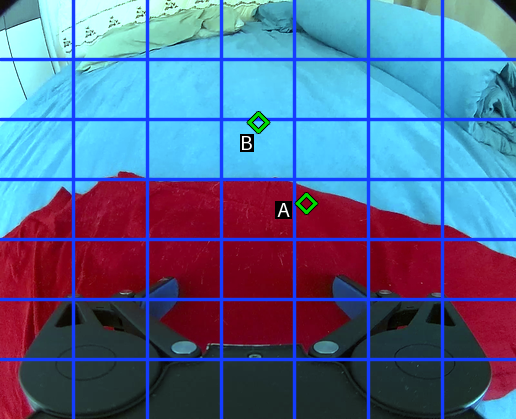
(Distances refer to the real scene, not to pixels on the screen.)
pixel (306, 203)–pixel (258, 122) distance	14.2 cm
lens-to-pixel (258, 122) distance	26.8 cm
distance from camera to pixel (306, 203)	17.9 cm
